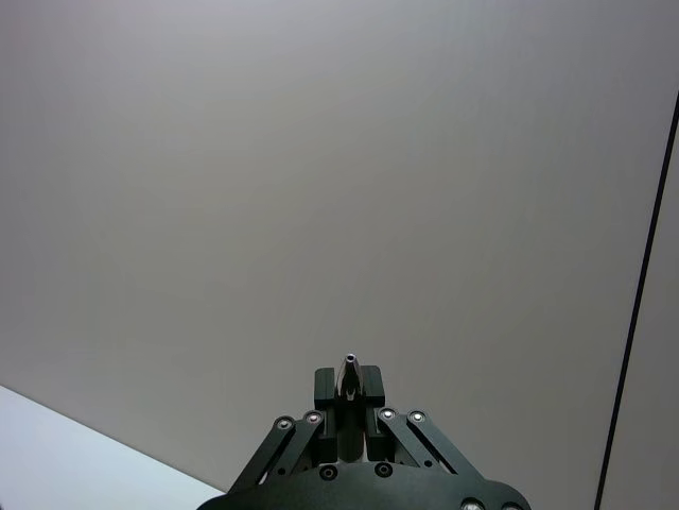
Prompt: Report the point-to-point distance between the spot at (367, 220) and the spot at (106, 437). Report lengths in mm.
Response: about 475 millimeters

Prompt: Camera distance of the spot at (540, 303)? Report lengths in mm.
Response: about 374 millimeters

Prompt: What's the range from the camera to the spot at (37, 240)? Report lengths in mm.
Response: about 624 millimeters

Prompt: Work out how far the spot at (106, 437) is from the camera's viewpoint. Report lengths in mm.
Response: about 574 millimeters

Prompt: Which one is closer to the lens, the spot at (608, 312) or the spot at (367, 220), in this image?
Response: the spot at (608, 312)

